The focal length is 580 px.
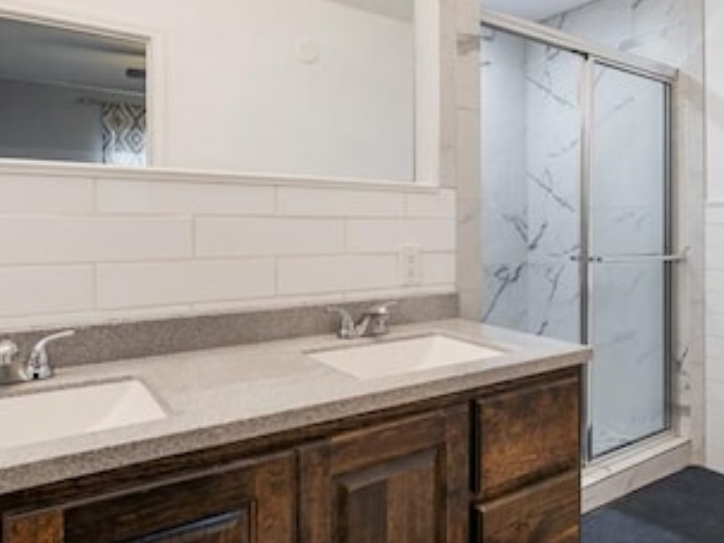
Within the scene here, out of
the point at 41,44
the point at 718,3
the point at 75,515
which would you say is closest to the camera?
the point at 75,515

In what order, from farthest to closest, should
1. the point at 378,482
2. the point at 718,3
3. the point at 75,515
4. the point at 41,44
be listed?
the point at 718,3 > the point at 41,44 > the point at 378,482 > the point at 75,515

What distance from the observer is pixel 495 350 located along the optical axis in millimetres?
1419

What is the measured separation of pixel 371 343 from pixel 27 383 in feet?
2.42

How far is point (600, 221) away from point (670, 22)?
105 cm

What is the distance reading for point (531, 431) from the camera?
129 centimetres

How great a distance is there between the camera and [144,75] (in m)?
1.43

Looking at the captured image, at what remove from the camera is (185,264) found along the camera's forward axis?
4.82ft

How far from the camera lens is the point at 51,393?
47.6 inches

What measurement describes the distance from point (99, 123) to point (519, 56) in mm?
2046

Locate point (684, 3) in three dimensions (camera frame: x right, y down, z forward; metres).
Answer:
(1.55, -1.28, 2.50)

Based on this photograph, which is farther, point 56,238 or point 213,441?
point 56,238

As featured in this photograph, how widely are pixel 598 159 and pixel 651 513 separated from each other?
155cm

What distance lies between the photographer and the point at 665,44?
2.60m

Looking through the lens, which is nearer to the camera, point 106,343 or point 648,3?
point 106,343

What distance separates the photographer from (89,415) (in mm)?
1234

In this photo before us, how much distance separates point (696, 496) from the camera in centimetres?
230

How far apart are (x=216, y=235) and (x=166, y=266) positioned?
14cm

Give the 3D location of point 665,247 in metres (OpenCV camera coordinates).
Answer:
(1.50, -0.12, 2.65)

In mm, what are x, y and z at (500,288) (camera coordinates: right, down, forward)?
(674, 69, 2661)

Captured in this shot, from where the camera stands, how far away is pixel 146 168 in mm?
1417

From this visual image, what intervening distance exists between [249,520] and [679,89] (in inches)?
104

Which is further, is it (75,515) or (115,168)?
(115,168)
